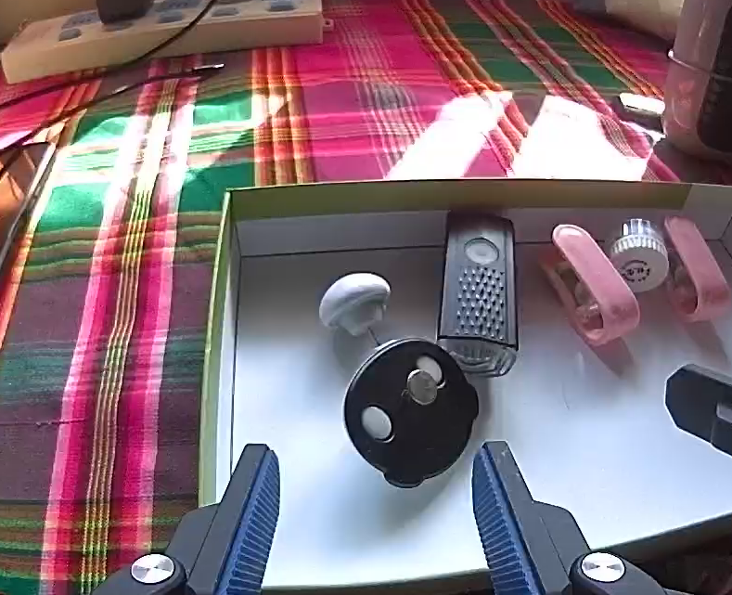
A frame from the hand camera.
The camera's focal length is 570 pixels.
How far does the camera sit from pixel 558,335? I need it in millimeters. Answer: Somewhere near 209 millimeters.
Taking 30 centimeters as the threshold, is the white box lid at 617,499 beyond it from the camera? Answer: No.
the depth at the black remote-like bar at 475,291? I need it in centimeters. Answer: That's 19.2 centimeters.
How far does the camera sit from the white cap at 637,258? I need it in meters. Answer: 0.211 meters from the camera.
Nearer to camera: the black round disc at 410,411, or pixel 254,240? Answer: The black round disc at 410,411 is closest.
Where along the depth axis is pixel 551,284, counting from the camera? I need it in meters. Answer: The camera is 0.226 meters from pixel 551,284.
